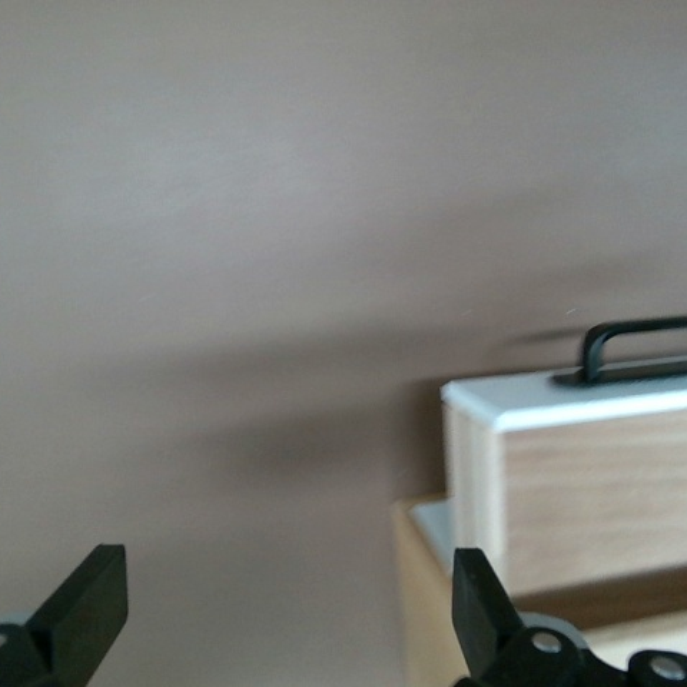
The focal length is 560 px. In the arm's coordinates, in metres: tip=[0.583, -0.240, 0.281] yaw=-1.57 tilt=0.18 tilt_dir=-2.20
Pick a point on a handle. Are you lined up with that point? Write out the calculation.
Handle: pixel (590, 372)
Spot straight below the gripper: (261, 359)
Offset right in the picture ≈ 0.192 m
Offset up in the picture ≈ 0.012 m (measured in the arm's xy plane; from this camera angle, the point appears below the landing spot)
Picture right, in the arm's axes = (cos(yaw), sin(yaw)) = (cos(-1.57), sin(-1.57)) = (0.001, -1.000)
Picture up, in the arm's axes = (-sin(yaw), cos(yaw)) = (1.000, 0.001)
Move = offset right * picture right + offset up * picture up = 0.192 * (0.001, -1.000) + 0.012 * (1.000, 0.001) = (0.012, -0.192) m
Goal = tip + move = (0.583, -0.240) + (0.012, -0.192) = (0.595, -0.432) m
Distance to move = sqrt(0.012^2 + (-0.192)^2) = 0.192 m
Lined up (within 0.02 m)? 0.192 >= 0.02, so no
